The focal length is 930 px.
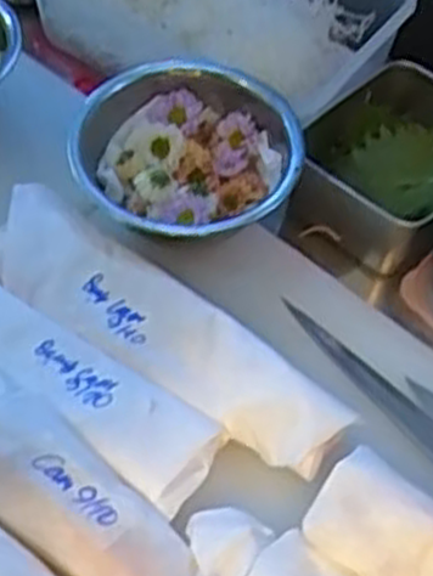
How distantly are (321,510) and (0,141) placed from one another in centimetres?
31.5

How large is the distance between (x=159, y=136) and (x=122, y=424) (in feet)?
0.65

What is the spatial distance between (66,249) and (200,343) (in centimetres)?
9.7

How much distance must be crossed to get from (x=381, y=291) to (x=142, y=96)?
0.20 metres

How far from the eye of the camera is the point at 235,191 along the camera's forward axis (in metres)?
0.58

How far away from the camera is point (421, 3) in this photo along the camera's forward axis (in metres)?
0.66

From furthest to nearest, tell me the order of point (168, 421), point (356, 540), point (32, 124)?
point (32, 124), point (168, 421), point (356, 540)

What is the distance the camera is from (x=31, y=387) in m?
0.48

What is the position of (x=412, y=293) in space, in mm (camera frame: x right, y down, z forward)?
(126, 4, 607)

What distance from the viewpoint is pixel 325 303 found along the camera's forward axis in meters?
0.57

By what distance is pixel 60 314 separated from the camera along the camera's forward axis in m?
0.52

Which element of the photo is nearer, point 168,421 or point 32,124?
point 168,421

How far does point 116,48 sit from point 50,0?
0.202 ft

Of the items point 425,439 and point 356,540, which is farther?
point 425,439

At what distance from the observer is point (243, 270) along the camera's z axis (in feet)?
1.88

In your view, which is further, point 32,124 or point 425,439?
point 32,124

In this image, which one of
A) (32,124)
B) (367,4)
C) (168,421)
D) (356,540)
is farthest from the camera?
(367,4)

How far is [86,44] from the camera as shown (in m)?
0.69

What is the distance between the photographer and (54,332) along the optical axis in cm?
50.8

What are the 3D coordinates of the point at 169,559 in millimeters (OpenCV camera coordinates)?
(-22, 126, 432)

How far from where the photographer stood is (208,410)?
494mm

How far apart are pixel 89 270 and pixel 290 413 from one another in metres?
0.14

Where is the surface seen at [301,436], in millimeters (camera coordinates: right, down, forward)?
(43, 76, 479)
